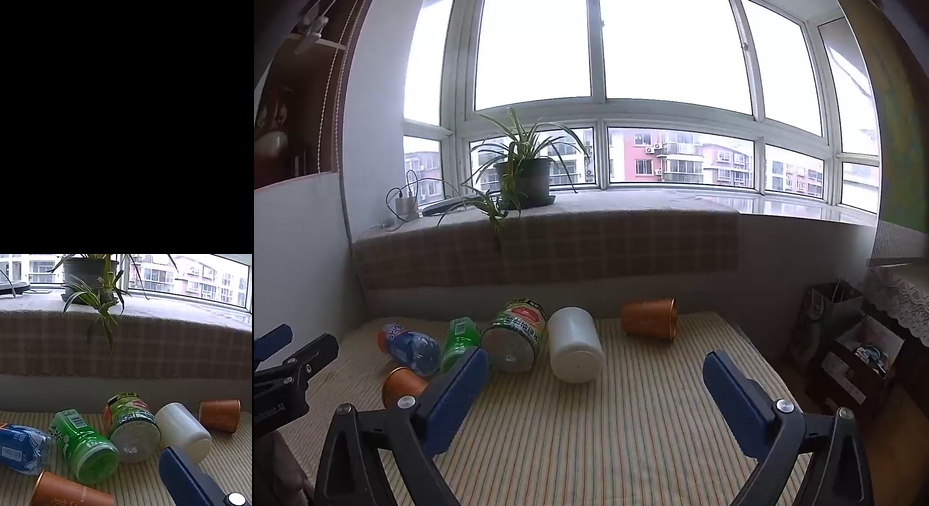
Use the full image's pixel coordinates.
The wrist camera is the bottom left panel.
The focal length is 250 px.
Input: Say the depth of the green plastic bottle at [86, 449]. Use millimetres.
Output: 301 mm.
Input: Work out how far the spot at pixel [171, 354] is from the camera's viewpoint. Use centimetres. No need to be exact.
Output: 54 cm.
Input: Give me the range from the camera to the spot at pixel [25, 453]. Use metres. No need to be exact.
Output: 0.28 m.
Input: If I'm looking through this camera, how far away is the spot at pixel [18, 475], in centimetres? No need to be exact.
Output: 30 cm.
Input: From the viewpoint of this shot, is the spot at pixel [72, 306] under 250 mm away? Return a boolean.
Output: False
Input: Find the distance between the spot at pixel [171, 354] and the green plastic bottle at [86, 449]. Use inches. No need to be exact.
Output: 12 in.
